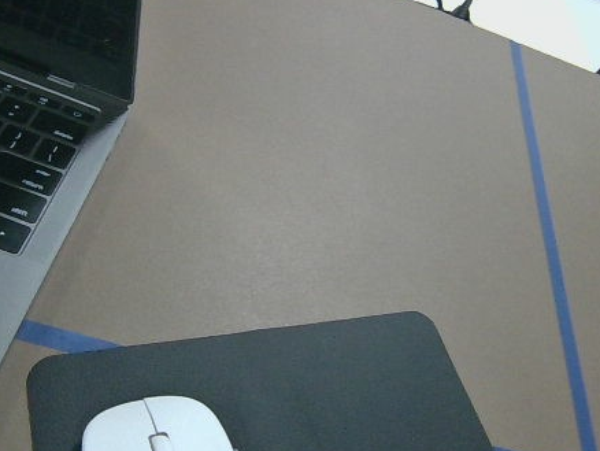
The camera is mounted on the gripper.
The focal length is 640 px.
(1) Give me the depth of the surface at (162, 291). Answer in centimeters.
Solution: Roughly 30.0cm.
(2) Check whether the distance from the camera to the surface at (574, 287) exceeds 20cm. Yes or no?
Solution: Yes.
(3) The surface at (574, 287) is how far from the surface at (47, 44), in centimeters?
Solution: Roughly 34.3cm.
